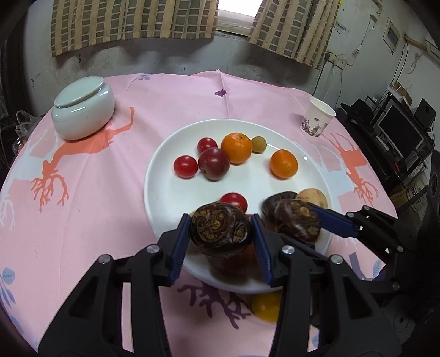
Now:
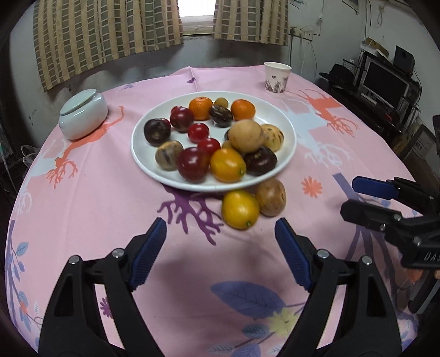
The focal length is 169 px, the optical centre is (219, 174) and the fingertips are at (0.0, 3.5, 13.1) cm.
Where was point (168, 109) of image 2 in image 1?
[194, 137]
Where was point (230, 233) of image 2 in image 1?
[254, 320]
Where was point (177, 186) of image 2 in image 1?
[209, 283]
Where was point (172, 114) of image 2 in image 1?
[203, 156]
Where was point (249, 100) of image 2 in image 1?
[292, 152]
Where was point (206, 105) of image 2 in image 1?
[246, 150]
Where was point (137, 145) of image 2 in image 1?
[153, 190]
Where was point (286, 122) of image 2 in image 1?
[324, 187]
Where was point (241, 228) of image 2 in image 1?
[269, 319]
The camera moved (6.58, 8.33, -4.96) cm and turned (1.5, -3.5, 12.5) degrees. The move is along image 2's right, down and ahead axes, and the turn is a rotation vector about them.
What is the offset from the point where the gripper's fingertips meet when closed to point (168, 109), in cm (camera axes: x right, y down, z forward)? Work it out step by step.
Match in image 1: (194, 137)
Lens distortion: too large to triangulate
Estimated depth ~ 30.0 cm
Right of the camera ~ -9.9 cm
Down from the camera ~ -12.6 cm
From the fingertips = (right, down, depth) - fingertips = (-9.9, -12.6, 30.0) - (0.0, 3.5, 13.1) = (-9.9, -16.1, 16.9) cm
Between the fingers? no
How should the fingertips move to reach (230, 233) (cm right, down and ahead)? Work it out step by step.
Match in image 1: (254, 320)
Lens distortion: too large to triangulate
Estimated depth ~ 16.8 cm
Right of the camera ~ 1.1 cm
Down from the camera ~ 6.2 cm
From the fingertips = (right, down, depth) - fingertips = (1.1, 6.2, 16.8) - (0.0, 3.5, 13.1) = (1.1, 2.7, 3.7) cm
Between the fingers? no
